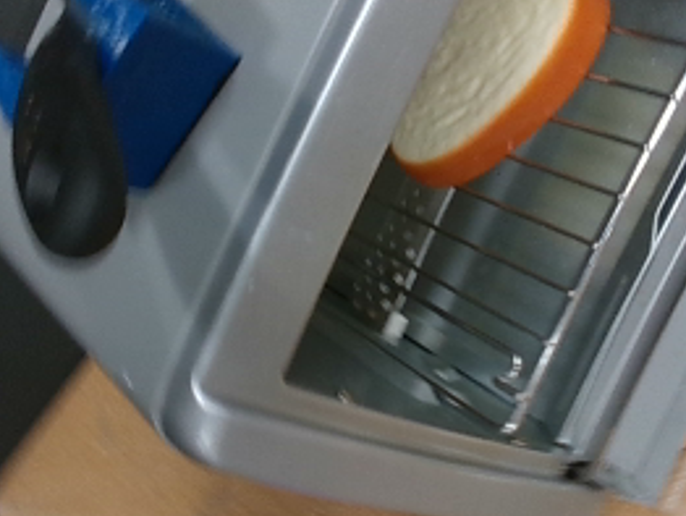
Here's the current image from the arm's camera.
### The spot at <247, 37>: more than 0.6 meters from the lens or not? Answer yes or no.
no

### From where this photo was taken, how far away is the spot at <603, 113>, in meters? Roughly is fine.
approximately 0.35 meters

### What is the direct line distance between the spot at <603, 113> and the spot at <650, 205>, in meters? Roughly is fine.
approximately 0.06 meters

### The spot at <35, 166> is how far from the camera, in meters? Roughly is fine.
approximately 0.16 meters

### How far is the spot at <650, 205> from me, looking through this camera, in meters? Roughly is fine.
approximately 0.31 meters

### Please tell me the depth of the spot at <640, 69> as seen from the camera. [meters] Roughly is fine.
approximately 0.35 meters

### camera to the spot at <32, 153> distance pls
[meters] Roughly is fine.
approximately 0.16 meters

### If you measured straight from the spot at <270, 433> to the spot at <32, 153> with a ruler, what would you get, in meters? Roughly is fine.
approximately 0.10 meters

